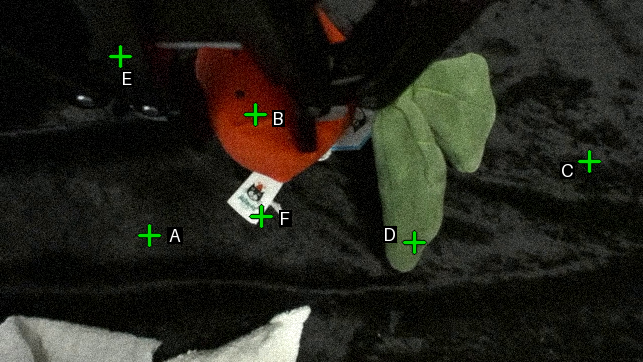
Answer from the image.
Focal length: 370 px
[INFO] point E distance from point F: 11.3cm
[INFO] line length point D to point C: 12.6cm
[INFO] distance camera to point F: 19.1cm
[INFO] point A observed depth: 18.3cm
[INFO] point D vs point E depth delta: 9.3cm
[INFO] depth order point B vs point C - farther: point C
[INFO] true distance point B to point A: 8.6cm
